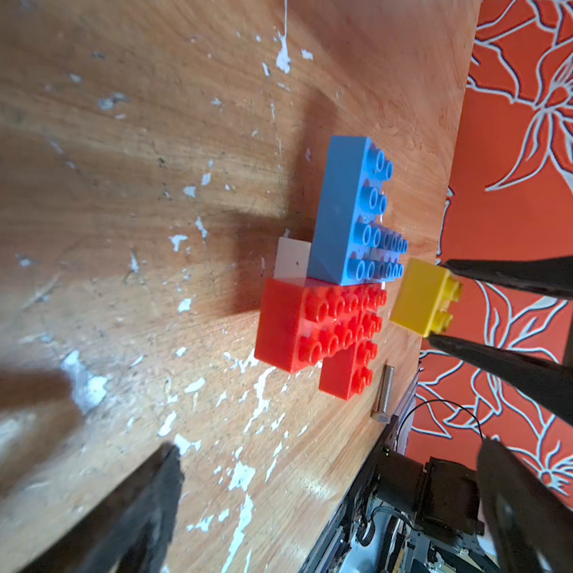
Does the yellow brick at <429, 289> measure less than 5.3 cm from side to side? (yes/no)
Yes.

